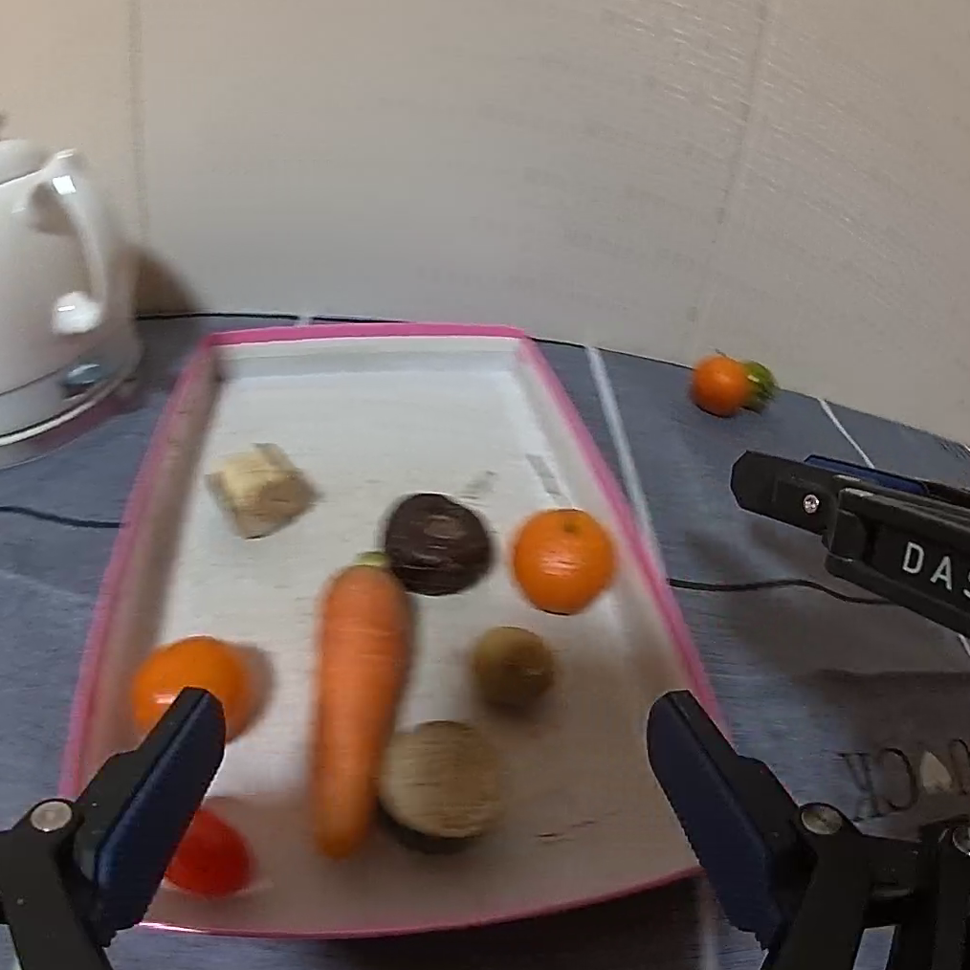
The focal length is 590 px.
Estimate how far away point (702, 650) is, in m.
0.210
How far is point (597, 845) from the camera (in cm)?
15.5
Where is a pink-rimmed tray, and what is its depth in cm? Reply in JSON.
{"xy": [384, 412], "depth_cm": 30.5}
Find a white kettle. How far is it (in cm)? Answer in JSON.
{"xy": [17, 270], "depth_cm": 20.9}
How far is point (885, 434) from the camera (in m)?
0.362
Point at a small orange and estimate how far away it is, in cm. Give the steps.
Location: (564, 555)
Endpoints: (563, 509), (563, 613)
Apparent size = 613 - 509 = 104 px
Physical size ≈ 3.8 cm
Depth = focal length × physical size / apparent size = 590 × 3.8 / 104 = 21.6 cm
